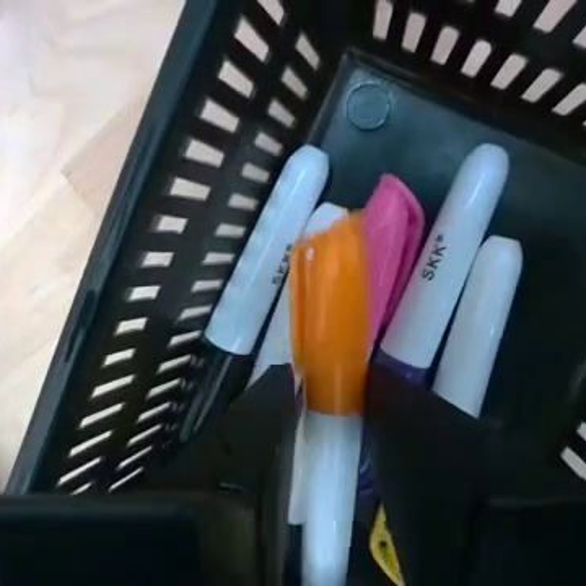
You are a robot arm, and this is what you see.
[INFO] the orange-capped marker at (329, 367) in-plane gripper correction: left by 0.1 in; up by 0.4 in
